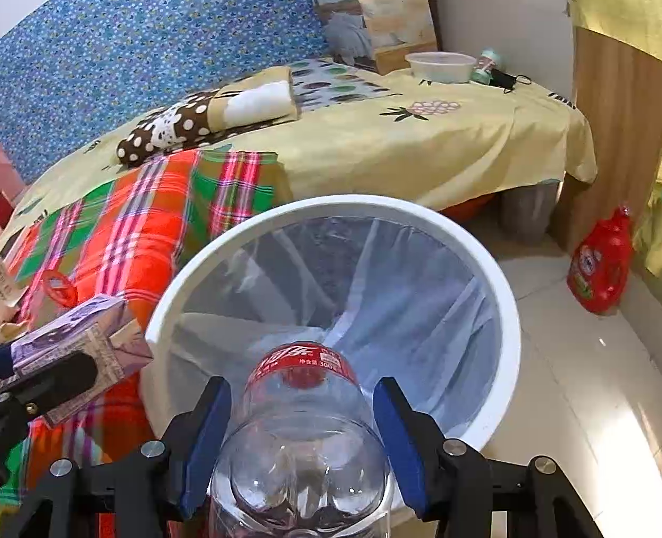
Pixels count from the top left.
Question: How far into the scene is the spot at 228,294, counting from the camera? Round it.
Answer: The camera is 27 cm from the spot at 228,294.

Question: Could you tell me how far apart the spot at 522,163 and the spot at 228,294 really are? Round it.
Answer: My estimate is 67 cm.

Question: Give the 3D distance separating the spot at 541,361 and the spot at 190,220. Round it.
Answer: About 78 cm, straight-line.

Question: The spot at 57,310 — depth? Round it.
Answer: Estimated at 23 cm.

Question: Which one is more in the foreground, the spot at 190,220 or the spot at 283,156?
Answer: The spot at 190,220 is closest.

